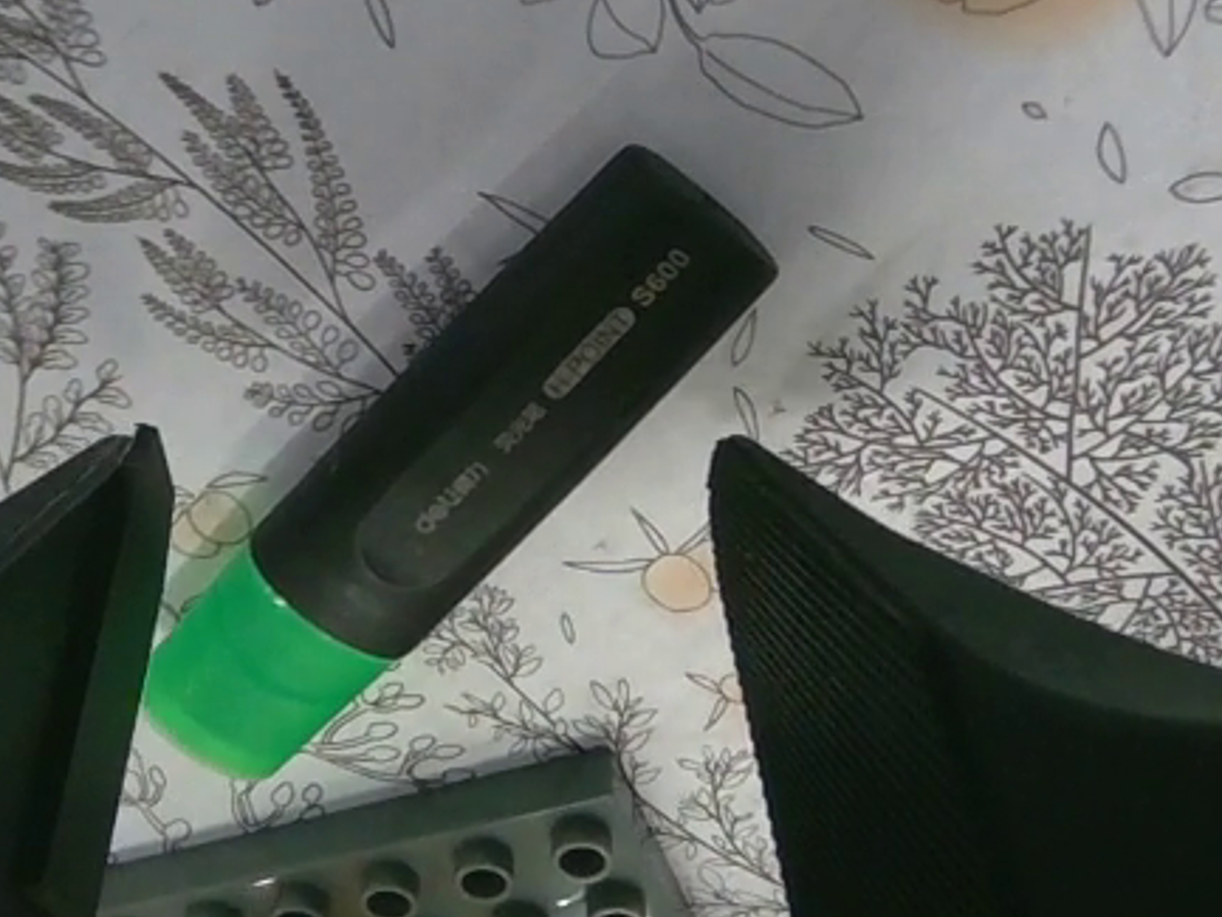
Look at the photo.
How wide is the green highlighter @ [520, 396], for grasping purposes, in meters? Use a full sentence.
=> To grasp the green highlighter @ [520, 396], the gripper must open about 0.026 m.
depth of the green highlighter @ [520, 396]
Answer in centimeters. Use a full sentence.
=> Along the camera's viewing axis, the green highlighter @ [520, 396] is 14.4 cm out.
